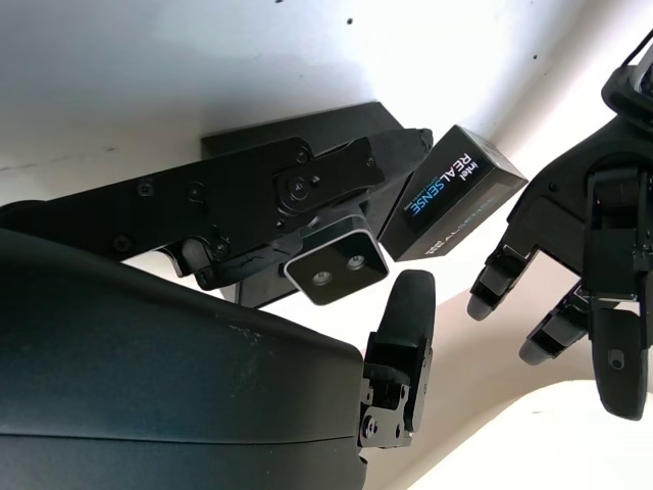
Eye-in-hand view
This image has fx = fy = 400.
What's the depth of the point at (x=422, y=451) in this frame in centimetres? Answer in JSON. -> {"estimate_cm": 87.5}
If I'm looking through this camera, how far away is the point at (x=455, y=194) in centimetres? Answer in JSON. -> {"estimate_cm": 25.9}
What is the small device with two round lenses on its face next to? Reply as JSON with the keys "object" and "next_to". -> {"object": "small device with two round lenses", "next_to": "black box with printed lettering"}
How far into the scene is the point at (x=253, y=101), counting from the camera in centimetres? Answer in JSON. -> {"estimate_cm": 15.4}
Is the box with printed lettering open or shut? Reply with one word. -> Shut
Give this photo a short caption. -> Black robot hands near a RealSense box
